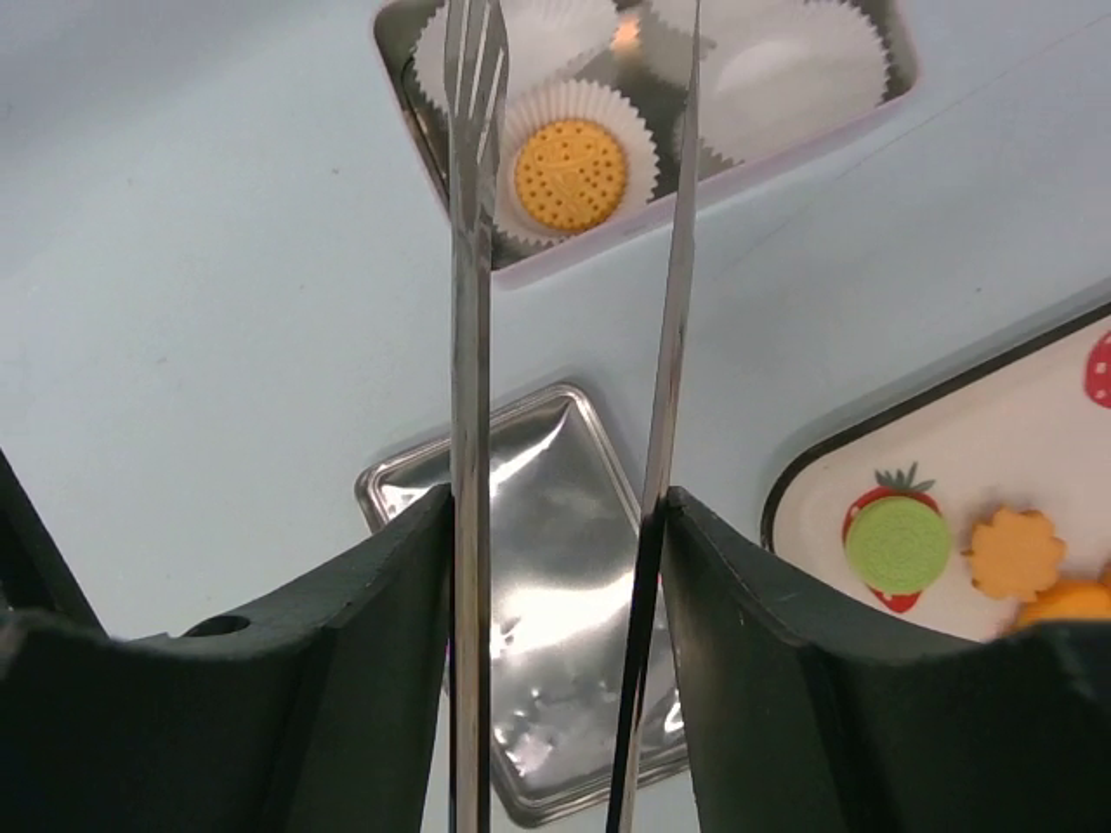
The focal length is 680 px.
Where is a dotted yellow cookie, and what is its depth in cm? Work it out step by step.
Position in the image: (573, 172)
Opposite edges: (514, 176), (625, 176)
Size in the image = 625 - 514 = 111 px
Physical size ≈ 4.9 cm
Distance = focal length × physical size / size in the image = 680 × 4.9 / 111 = 30.0 cm
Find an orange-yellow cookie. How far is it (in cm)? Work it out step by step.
Position in the image: (1012, 554)
Opposite edges: (969, 549), (1061, 559)
Size in the image = √((1061 - 969)² + (559 - 549)²) = 93 px
Physical size ≈ 4.0 cm
Distance = focal length × physical size / size in the image = 680 × 4.0 / 93 = 29.2 cm
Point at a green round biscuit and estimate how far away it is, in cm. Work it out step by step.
Position in the image: (896, 542)
Opposite edges: (852, 523), (943, 569)
Size in the image = √((943 - 852)² + (569 - 523)²) = 102 px
Physical size ≈ 4.7 cm
Distance = focal length × physical size / size in the image = 680 × 4.7 / 102 = 31.3 cm
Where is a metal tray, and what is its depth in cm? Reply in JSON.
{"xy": [561, 495], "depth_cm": 32.0}
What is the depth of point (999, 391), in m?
0.305
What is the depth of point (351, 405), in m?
0.324
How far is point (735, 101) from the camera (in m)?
0.280
